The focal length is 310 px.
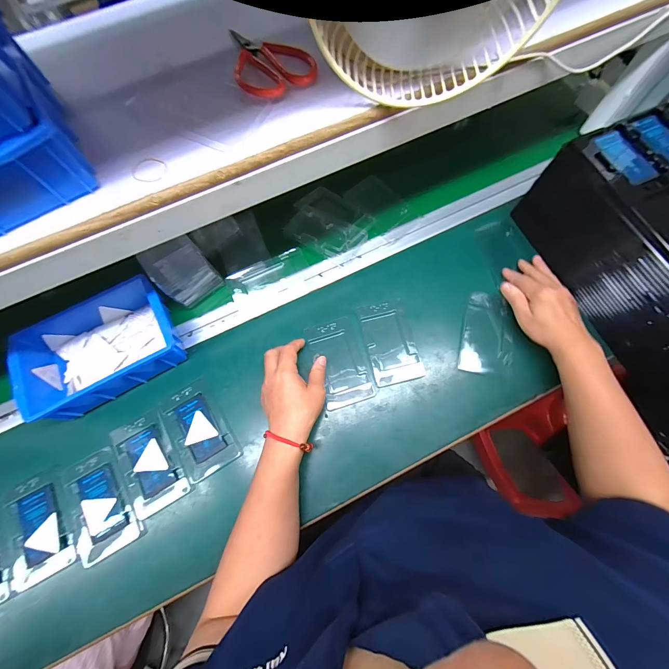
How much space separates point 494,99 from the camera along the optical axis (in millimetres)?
372

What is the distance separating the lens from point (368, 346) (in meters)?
0.470

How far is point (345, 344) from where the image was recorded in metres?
0.472

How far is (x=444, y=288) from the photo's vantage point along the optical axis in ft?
1.667

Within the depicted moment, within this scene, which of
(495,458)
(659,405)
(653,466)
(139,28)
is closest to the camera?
(653,466)

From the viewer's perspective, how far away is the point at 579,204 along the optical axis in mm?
438

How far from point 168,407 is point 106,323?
6.70 inches

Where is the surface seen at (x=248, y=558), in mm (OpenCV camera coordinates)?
(-94, 245, 339)

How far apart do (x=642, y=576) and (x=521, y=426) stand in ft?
2.203

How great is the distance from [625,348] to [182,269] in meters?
0.647

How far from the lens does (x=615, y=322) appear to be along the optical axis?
0.442 m

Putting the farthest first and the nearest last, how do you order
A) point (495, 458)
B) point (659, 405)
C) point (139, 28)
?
point (495, 458)
point (659, 405)
point (139, 28)

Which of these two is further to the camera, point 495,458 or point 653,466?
point 495,458

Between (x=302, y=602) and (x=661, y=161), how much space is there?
632 mm

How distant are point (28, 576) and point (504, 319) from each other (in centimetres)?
73.2

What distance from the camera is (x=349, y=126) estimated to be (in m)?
0.316

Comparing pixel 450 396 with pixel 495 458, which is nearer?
pixel 450 396

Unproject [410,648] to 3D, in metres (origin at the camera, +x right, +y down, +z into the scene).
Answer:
(0.042, 0.172, 0.170)

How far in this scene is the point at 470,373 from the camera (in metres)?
0.458

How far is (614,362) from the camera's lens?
0.467 m

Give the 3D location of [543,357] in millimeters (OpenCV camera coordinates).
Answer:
(297, 32, 441)

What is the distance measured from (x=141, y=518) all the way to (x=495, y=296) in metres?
0.595
